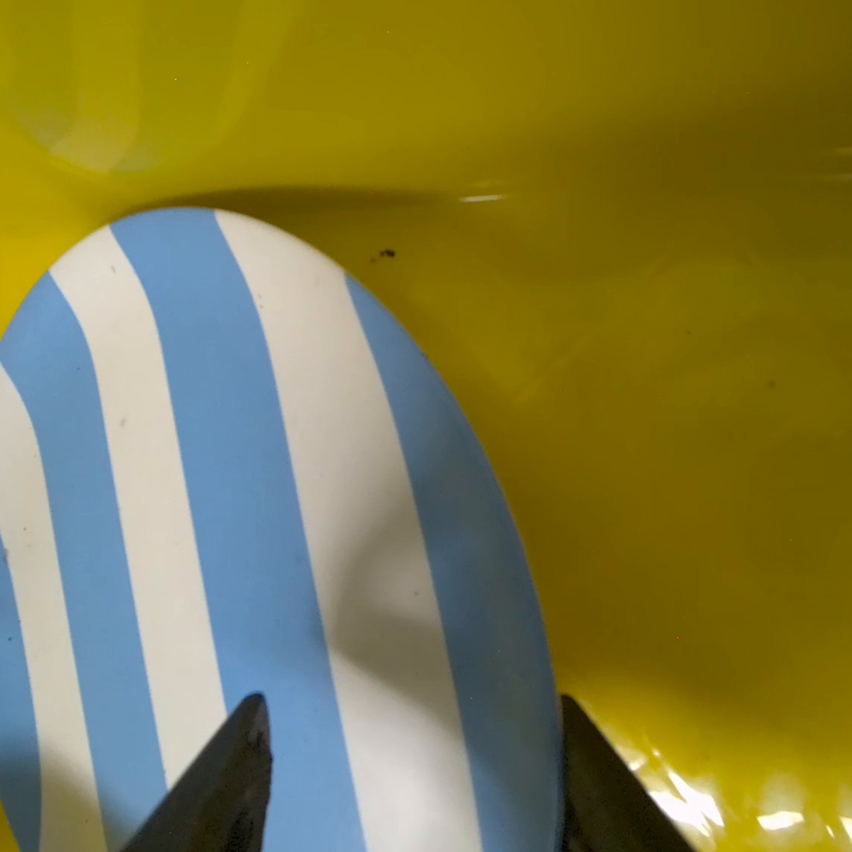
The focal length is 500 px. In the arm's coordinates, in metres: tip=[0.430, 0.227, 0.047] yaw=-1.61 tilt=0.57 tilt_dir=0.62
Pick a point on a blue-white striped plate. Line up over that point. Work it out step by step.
Blue-white striped plate: pixel (223, 505)
Where the gripper would land: (414, 707)
Gap right in the picture ≈ -0.050 m
Gap up in the picture ≈ 0.034 m
Picture right, in the arm's axes = (cos(yaw), sin(yaw)) = (cos(-1.61), sin(-1.61)) = (-0.039, -0.999)
Picture up, in the arm's axes = (-sin(yaw), cos(yaw)) = (0.999, -0.039)
Move = gap right × picture right + gap up × picture up = -0.050 × (-0.039, -0.999) + 0.034 × (0.999, -0.039) = (0.036, 0.049) m
Target = tip + move = (0.430, 0.227) + (0.036, 0.049) = (0.466, 0.276) m
Length of the move = √(0.036² + 0.049²) = 0.061 m
Lined up already (within 0.02 m)? 0.061 ≥ 0.02, so no
